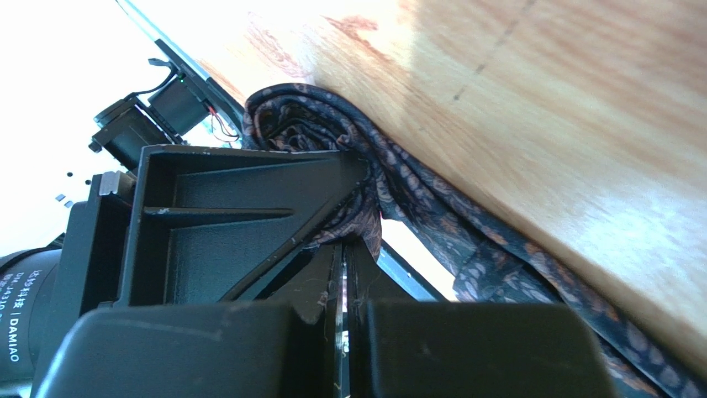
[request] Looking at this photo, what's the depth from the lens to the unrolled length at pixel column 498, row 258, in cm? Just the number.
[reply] 10.2
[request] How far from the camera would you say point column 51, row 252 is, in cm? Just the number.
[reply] 13.7
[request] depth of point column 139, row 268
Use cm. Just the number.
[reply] 11.1
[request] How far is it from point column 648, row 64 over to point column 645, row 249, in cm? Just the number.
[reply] 4.0
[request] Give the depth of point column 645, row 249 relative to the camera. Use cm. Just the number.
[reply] 6.7
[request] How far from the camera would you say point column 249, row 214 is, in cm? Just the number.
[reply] 12.4
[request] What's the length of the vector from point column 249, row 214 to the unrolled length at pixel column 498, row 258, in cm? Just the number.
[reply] 8.1
